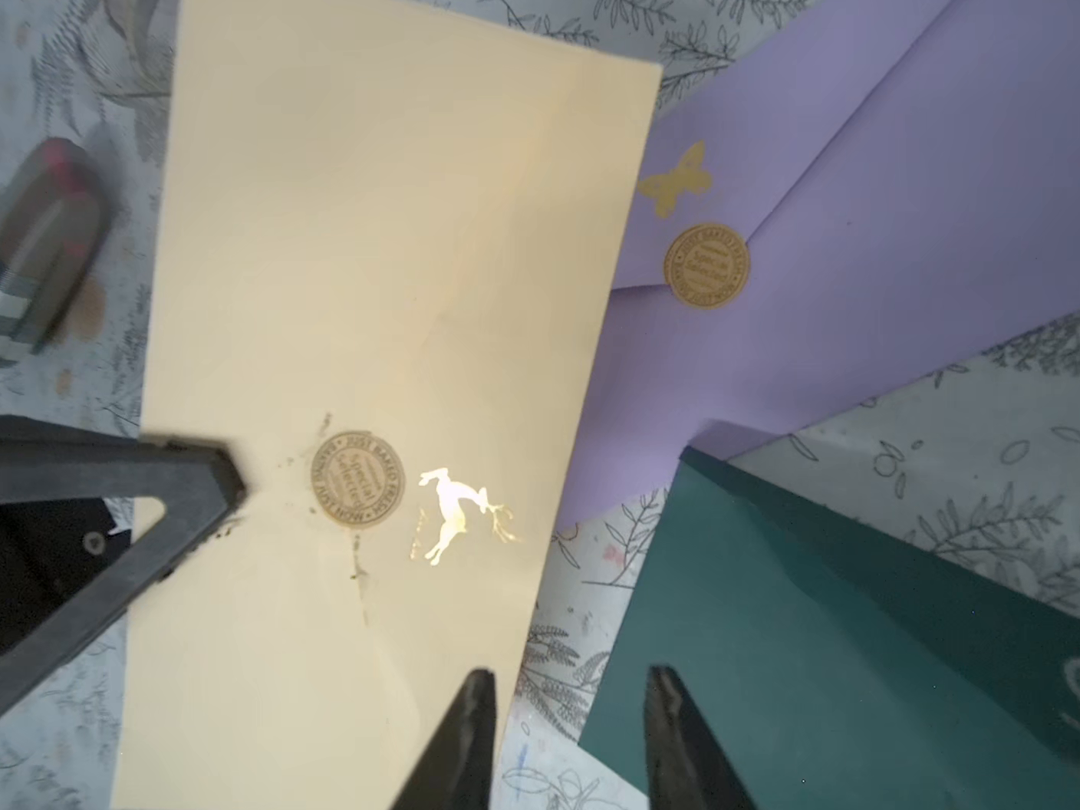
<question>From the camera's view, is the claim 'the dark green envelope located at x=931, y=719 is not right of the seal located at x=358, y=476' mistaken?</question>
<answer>Yes.</answer>
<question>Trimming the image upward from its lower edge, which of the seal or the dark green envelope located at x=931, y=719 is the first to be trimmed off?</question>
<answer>The dark green envelope.</answer>
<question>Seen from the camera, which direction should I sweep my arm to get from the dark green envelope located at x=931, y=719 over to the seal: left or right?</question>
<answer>Left.</answer>
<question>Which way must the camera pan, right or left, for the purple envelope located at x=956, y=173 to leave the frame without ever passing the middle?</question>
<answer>Left.</answer>
